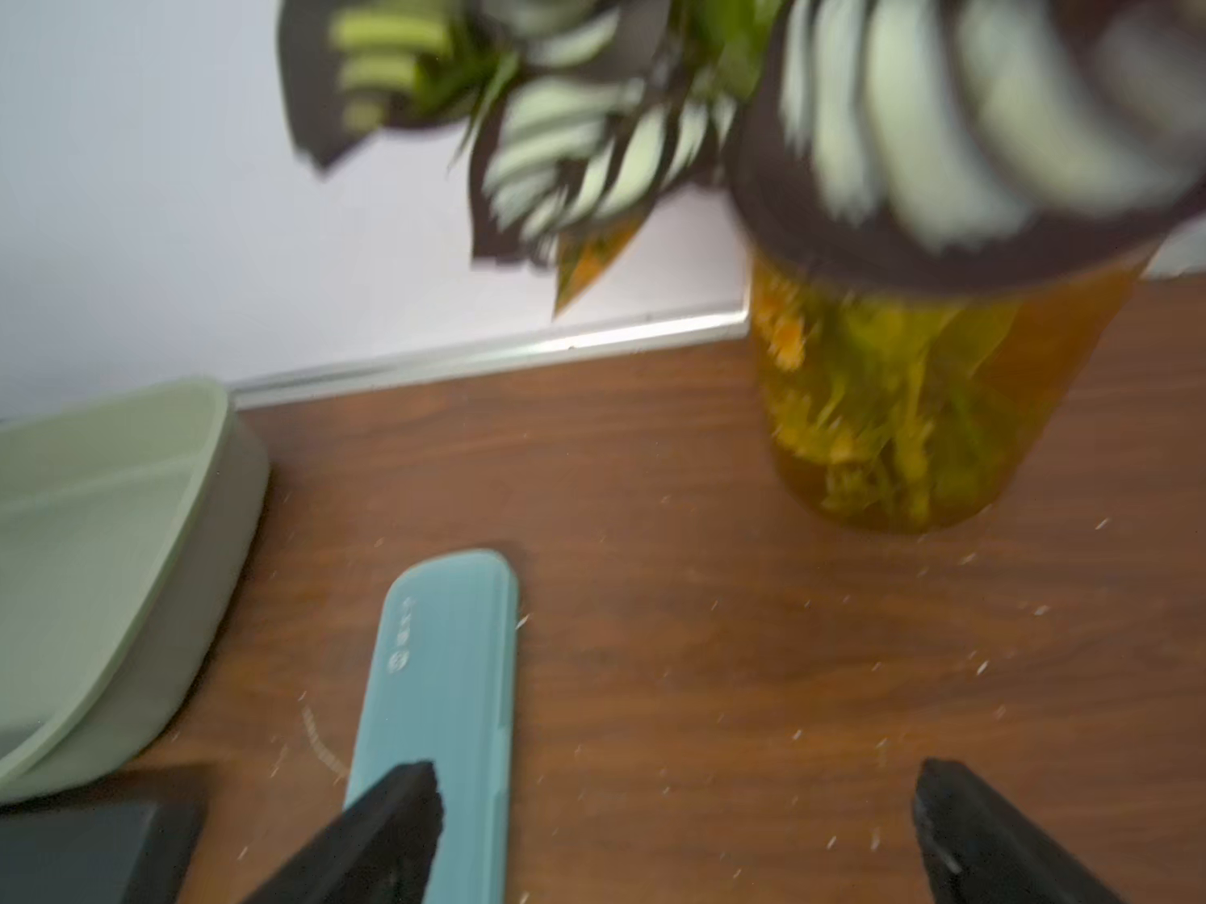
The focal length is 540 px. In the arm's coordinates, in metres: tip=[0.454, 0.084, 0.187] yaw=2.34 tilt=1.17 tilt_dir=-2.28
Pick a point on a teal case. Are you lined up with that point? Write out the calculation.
Teal case: pixel (444, 660)
Going straight down, the gripper lands at: (734, 896)
Error right in the picture ≈ -0.137 m
Error up in the picture ≈ 0.090 m
Picture right, in the arm's axes = (cos(yaw), sin(yaw)) = (cos(2.34), sin(2.34)) = (-0.696, 0.718)
Picture up, in the arm's axes = (-sin(yaw), cos(yaw)) = (-0.718, -0.696)
Move = error right * picture right + error up * picture up = -0.137 * (-0.696, 0.718) + 0.090 * (-0.718, -0.696) = (0.031, -0.161) m
New position = tip + move = (0.454, 0.084) + (0.031, -0.161) = (0.485, -0.077) m
Distance to move = sqrt(0.031^2 + (-0.161)^2) = 0.164 m
Lined up (within 0.02 m)? 0.164 >= 0.02, so no
